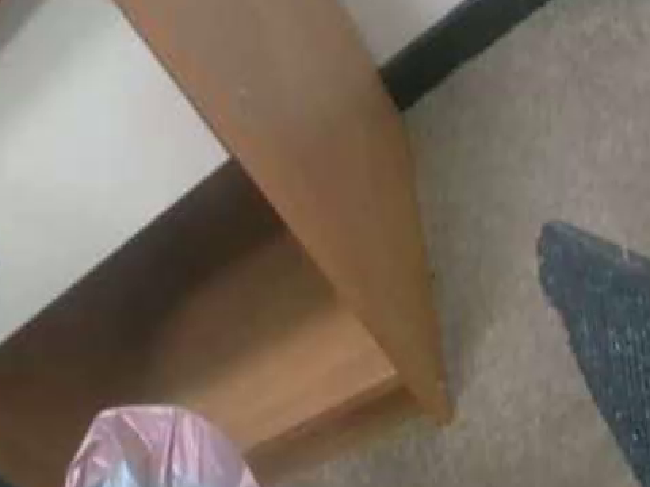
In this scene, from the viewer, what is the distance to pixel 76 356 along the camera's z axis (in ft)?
2.453

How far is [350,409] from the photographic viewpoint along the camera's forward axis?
0.576 meters

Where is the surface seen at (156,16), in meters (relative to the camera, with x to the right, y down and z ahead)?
(-0.098, -0.098, 0.366)

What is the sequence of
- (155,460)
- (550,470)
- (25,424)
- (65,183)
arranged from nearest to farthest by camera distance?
1. (155,460)
2. (65,183)
3. (550,470)
4. (25,424)

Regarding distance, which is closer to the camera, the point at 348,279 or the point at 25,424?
the point at 348,279

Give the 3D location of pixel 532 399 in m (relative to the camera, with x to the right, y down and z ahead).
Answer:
(0.161, 0.093, 0.557)

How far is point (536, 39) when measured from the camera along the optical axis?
0.745 meters

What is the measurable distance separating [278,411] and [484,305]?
0.200m

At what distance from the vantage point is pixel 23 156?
1.330 feet

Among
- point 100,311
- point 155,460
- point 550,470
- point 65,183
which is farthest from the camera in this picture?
point 100,311

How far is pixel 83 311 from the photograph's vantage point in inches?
30.74

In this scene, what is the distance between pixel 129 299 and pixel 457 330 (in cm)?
43.2

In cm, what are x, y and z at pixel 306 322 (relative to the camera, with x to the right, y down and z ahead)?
(-2.1, 5.8, 64.5)

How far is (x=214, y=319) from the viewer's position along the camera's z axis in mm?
724

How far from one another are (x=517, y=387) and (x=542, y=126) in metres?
0.216

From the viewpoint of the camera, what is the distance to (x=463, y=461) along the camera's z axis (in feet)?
1.848

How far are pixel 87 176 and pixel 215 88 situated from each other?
0.326 feet

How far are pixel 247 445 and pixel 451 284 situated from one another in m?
0.226

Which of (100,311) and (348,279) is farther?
(100,311)

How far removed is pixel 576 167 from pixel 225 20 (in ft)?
1.159

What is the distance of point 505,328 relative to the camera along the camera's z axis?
1.975 ft

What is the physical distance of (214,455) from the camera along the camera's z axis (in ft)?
1.086

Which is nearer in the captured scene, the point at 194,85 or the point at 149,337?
the point at 194,85
